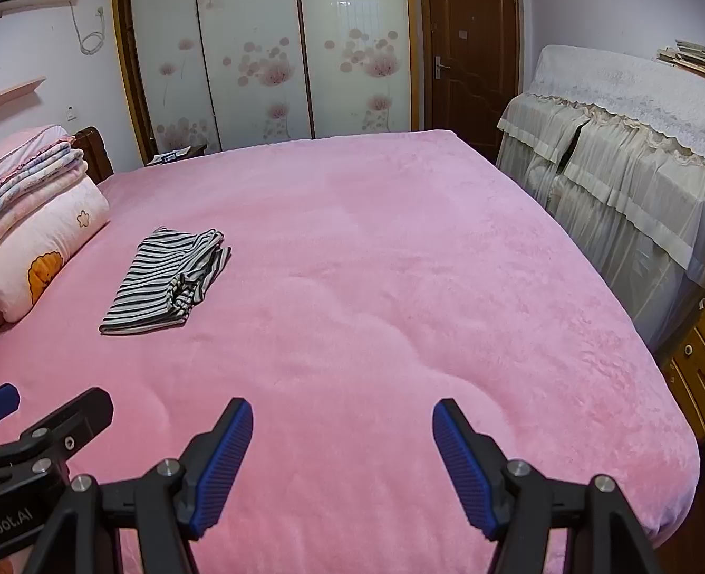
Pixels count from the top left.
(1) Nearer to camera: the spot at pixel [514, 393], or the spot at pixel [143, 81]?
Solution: The nearer one is the spot at pixel [514, 393].
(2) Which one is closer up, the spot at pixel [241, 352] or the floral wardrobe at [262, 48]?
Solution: Pretty sure it's the spot at pixel [241, 352].
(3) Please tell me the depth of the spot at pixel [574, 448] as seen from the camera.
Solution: The depth is 30.0 cm.
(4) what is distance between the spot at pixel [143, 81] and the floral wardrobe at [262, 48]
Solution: It's about 100.5 cm.
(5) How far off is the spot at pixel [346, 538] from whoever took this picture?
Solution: About 25.4 cm from the camera.
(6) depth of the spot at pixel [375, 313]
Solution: 50.9 cm, roughly.
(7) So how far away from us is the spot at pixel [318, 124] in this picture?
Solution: It's roughly 212.0 cm from the lens.
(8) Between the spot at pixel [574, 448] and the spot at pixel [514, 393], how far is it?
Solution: That's roughly 11.8 cm.
